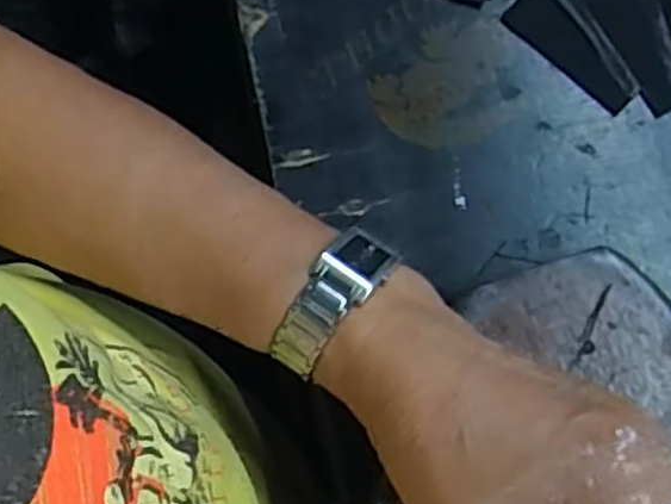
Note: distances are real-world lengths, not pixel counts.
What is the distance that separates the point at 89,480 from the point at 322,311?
96mm

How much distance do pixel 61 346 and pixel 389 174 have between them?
173mm

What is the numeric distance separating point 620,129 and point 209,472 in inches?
8.72

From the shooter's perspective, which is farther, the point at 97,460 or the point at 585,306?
the point at 585,306

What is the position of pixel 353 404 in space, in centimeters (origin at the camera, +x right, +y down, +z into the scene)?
(0.6, 5.2, 27.6)

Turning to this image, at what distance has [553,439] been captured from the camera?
242mm

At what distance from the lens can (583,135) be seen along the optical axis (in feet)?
1.16

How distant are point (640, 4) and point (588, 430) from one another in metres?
0.21

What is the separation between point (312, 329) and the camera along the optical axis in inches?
10.77

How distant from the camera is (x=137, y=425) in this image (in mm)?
239

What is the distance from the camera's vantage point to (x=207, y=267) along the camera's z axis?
11.06 inches

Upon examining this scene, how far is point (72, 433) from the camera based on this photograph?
0.21m

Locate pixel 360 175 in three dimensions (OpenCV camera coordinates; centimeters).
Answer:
(1.0, -3.2, 34.9)

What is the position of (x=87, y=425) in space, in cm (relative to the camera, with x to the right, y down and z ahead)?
(-6.7, 4.7, 21.4)

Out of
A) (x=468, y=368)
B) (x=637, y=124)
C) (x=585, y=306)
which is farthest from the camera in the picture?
(x=637, y=124)

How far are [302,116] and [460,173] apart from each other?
2.83 inches

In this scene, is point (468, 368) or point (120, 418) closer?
point (120, 418)

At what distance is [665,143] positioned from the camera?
1.161 ft

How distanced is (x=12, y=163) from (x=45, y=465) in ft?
0.43

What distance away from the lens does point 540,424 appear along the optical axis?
247 mm

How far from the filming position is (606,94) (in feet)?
1.17

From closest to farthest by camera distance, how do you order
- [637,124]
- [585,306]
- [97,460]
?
[97,460] < [585,306] < [637,124]
